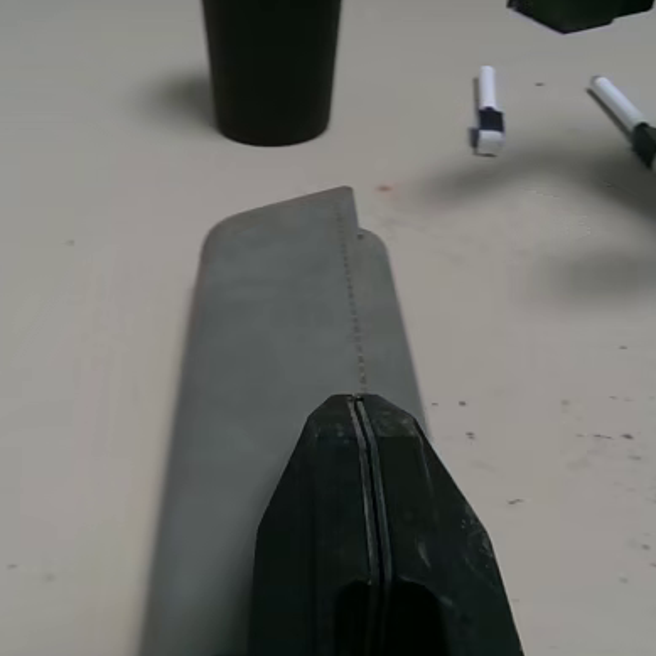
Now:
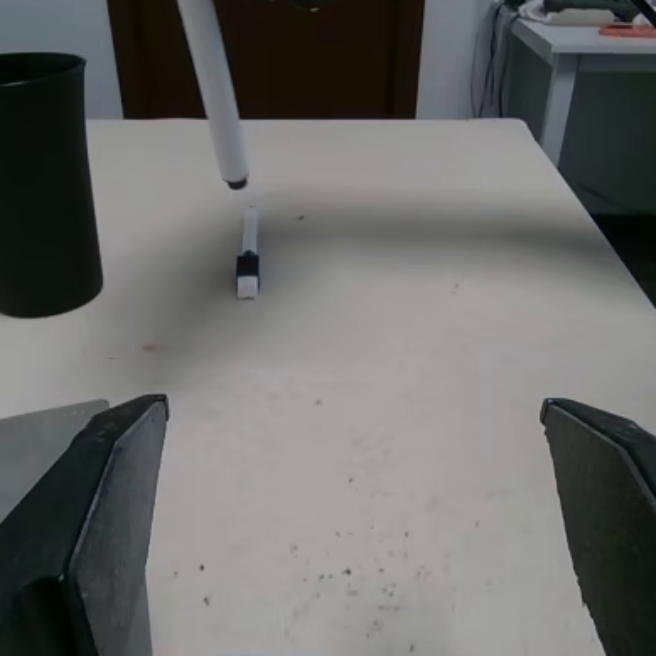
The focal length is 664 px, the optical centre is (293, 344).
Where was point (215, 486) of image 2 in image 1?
[468, 329]
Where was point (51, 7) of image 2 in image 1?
out of view
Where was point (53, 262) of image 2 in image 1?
[291, 85]
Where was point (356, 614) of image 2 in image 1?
[642, 479]
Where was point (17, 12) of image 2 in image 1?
out of view
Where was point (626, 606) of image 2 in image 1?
on the gripper
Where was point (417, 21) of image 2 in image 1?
out of view
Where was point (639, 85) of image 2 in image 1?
out of view
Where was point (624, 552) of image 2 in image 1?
on the gripper
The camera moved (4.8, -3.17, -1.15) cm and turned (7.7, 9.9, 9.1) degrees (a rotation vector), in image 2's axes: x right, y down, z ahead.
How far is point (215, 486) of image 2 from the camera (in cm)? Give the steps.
In image 1: (468, 329)
Lens distortion: small
With the camera's turn undone = (468, 329) rotated by (-7.7, -9.9, -9.1) degrees = (353, 400)
Parallax in x = 353 - 215 = 138 px
Pixels from centre = 353 - 293 = 60 px
Depth = (focal length × move right - pixels from centre × move ahead) / parallax = (664 × 4.8 - 60 × (-1.15)) / 138 = (3187.2 - (-69)) / 138 = 3256.2 / 138 = 23.6 cm
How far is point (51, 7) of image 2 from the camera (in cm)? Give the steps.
In image 1: out of view, so can't triangulate
Depth by eye ≈ 202.7 cm
